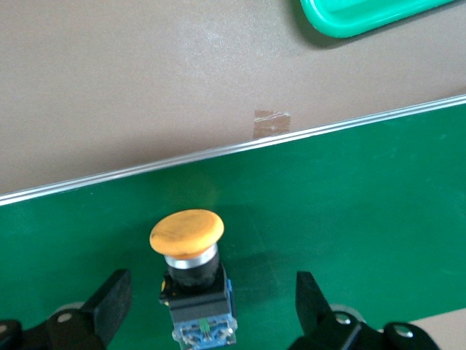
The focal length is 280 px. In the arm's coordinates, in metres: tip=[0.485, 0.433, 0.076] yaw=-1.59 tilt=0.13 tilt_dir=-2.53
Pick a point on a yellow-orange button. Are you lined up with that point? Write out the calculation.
Yellow-orange button: pixel (191, 273)
Where the gripper would land: (216, 278)
Gap right in the picture ≈ -0.013 m
Gap up in the picture ≈ 0.017 m
Picture right, in the arm's axes = (cos(yaw), sin(yaw)) = (cos(-1.59), sin(-1.59)) = (-0.019, -1.000)
Picture up, in the arm's axes = (-sin(yaw), cos(yaw)) = (1.000, -0.019)
Move = gap right · picture right + gap up · picture up = -0.013 · (-0.019, -1.000) + 0.017 · (1.000, -0.019) = (0.017, 0.013) m
New position = tip + move = (0.485, 0.433) + (0.017, 0.013) = (0.502, 0.446) m
Length of the move = √(0.017² + 0.013²) = 0.021 m
Lined up (within 0.02 m)? 0.021 ≥ 0.02, so no
